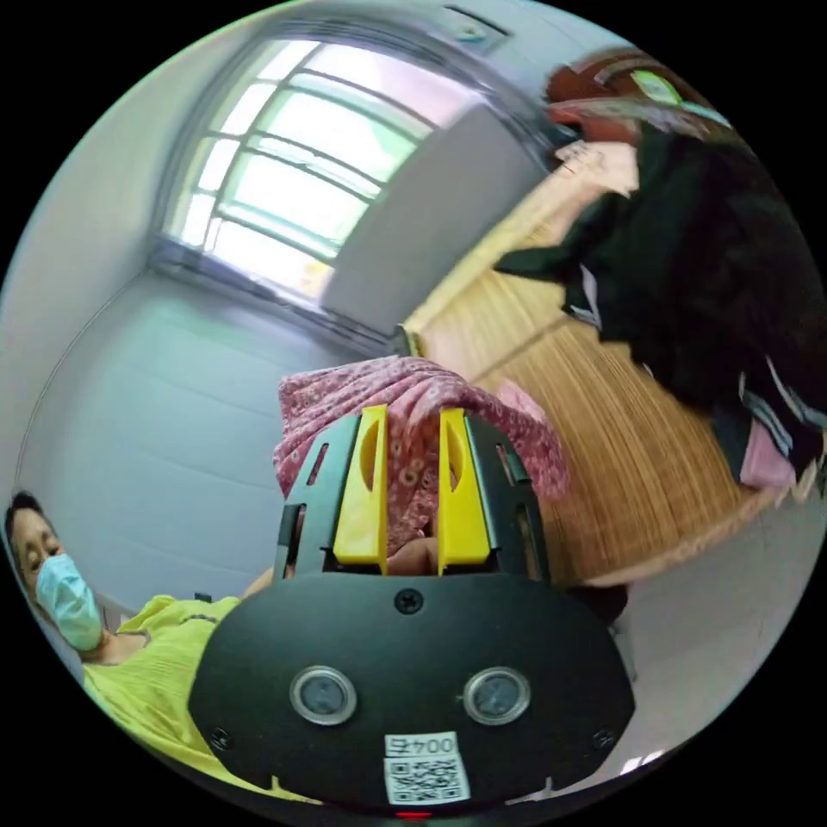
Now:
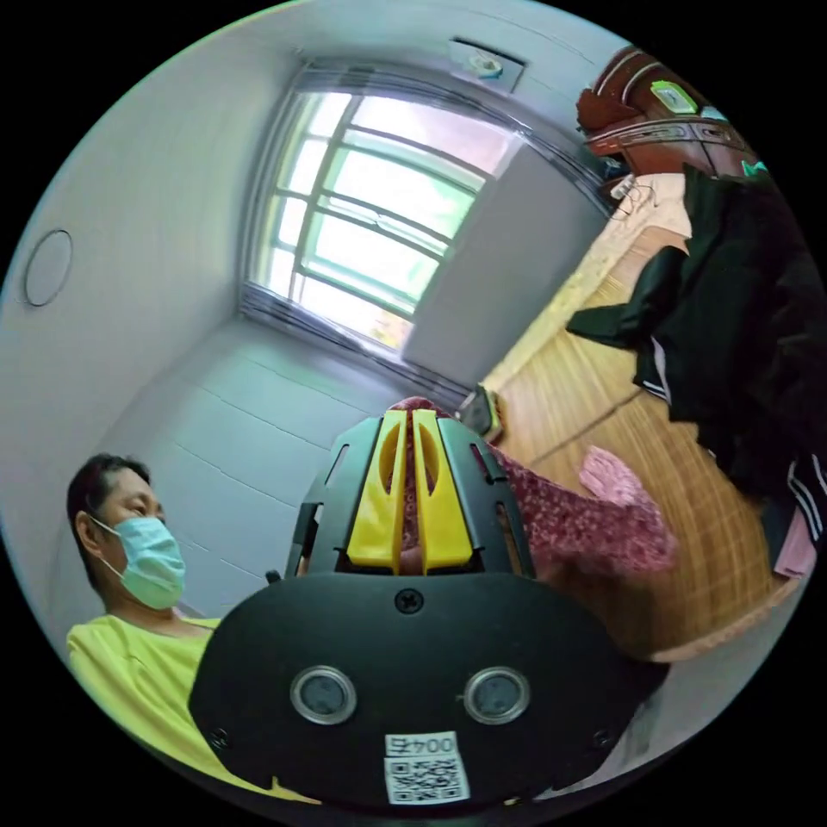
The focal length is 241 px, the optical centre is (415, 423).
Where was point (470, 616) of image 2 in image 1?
on the gripper
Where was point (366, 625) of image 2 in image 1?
on the gripper
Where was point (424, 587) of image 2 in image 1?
on the gripper
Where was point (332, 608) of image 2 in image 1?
on the gripper
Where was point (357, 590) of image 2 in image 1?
on the gripper
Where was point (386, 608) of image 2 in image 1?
on the gripper
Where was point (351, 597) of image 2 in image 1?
on the gripper
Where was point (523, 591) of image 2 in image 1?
on the gripper
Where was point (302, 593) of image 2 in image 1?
on the gripper
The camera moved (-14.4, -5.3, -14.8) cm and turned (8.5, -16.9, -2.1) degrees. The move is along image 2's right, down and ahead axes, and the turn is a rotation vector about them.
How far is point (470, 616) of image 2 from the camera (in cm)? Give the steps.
In image 1: it moves with the camera, so can't triangulate
Depth ≈ 4.2 cm
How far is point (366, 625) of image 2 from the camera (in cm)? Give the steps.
In image 1: it moves with the camera, so can't triangulate
Depth ≈ 4.0 cm
